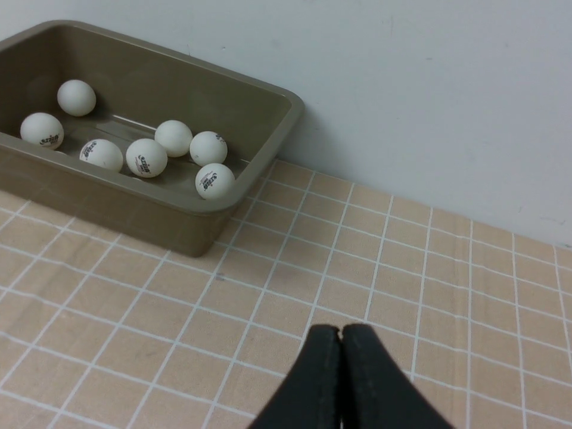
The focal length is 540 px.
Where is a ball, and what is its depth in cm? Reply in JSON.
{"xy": [145, 154], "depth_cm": 54.3}
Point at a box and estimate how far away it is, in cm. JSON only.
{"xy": [156, 85], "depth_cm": 60.7}
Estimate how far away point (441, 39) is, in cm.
51.6
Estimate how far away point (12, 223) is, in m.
0.489
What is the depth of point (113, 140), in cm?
60.4
